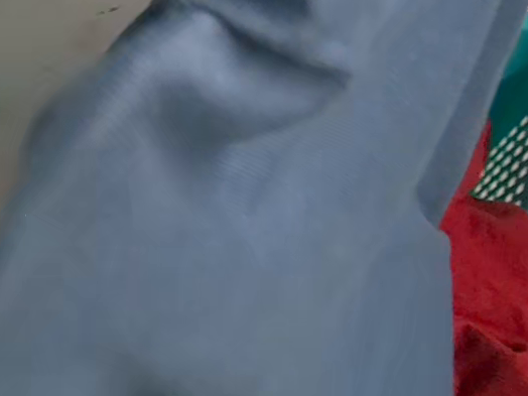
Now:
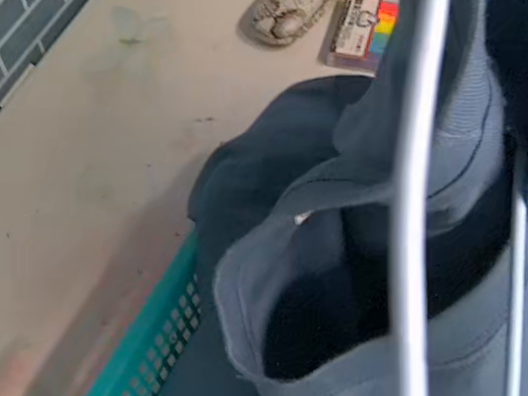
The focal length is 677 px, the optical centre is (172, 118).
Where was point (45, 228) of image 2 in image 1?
out of view
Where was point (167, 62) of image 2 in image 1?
out of view
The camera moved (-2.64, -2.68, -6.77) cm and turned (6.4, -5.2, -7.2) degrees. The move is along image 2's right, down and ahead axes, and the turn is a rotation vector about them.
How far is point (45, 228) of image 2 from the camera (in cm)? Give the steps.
Same point in image 1: out of view, so can't triangulate
Depth by eye ≈ 64.8 cm
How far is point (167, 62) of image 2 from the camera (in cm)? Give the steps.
Same point in image 1: out of view, so can't triangulate
Depth by eye ≈ 75.7 cm
